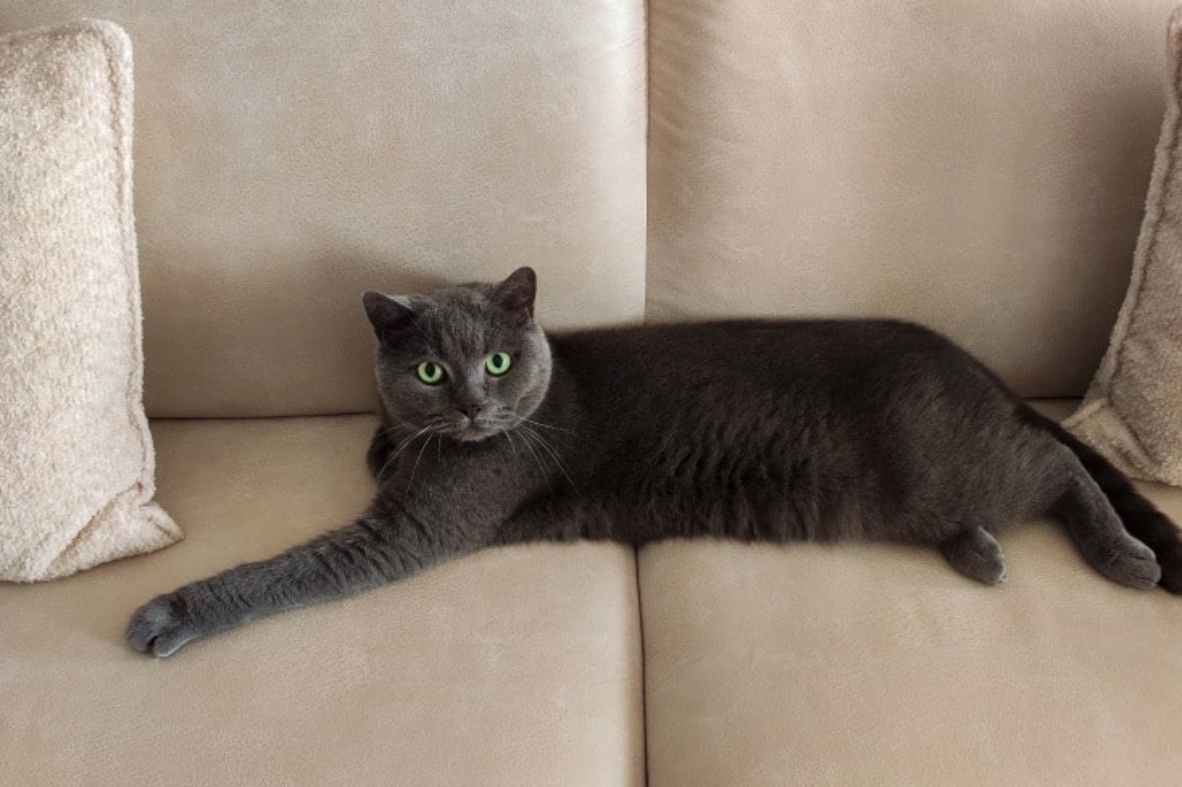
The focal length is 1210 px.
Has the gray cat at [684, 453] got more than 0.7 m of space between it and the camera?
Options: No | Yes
Yes
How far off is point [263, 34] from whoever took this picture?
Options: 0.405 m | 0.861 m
0.861 m
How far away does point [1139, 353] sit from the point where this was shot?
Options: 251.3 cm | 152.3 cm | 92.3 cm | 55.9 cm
92.3 cm
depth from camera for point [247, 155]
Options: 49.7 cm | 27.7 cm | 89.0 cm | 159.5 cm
89.0 cm
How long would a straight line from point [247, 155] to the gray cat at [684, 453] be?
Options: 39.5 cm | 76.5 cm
39.5 cm
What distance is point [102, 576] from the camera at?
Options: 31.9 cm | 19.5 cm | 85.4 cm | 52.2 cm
85.4 cm
